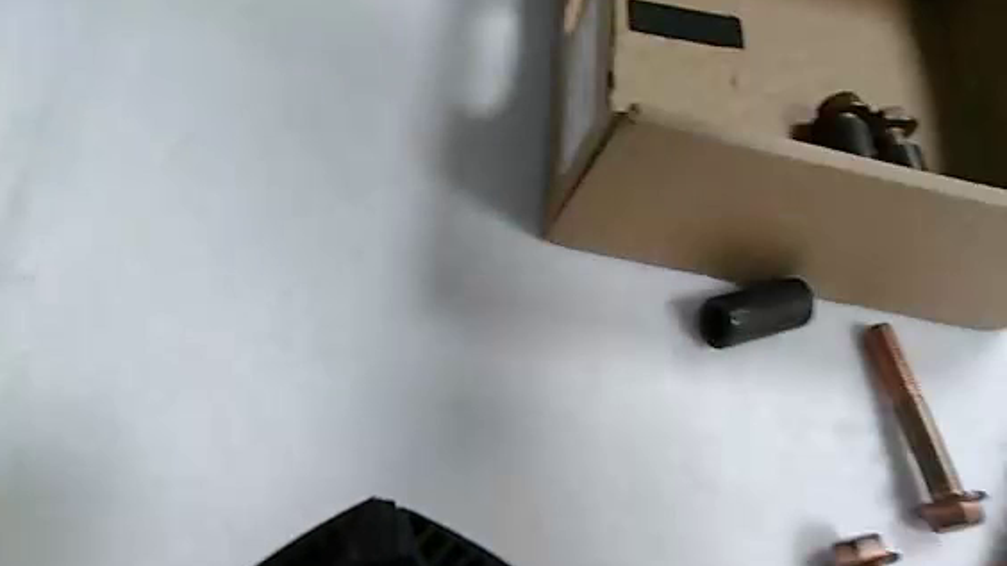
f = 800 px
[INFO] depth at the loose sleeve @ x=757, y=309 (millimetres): 259
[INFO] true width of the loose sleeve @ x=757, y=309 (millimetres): 19
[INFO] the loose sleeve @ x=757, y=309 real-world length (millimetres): 39
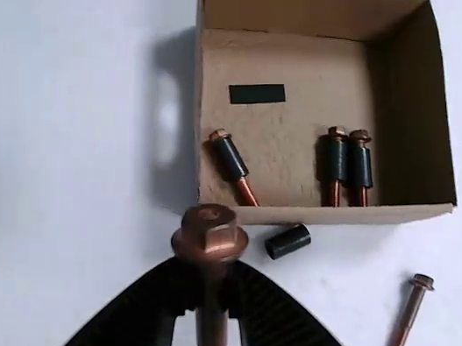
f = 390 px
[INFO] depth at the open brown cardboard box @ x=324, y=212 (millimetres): 275
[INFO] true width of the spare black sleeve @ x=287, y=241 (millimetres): 18
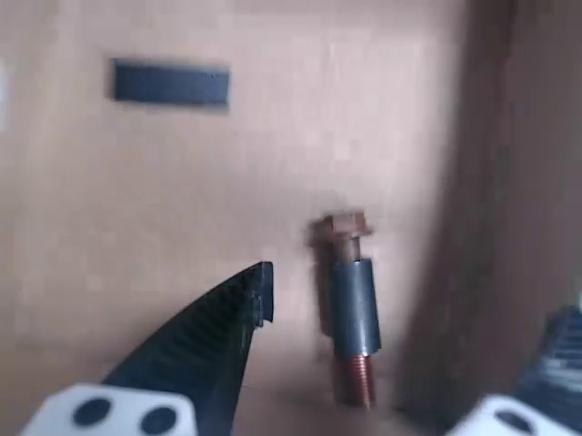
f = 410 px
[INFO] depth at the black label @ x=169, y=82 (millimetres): 172
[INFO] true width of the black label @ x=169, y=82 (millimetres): 19
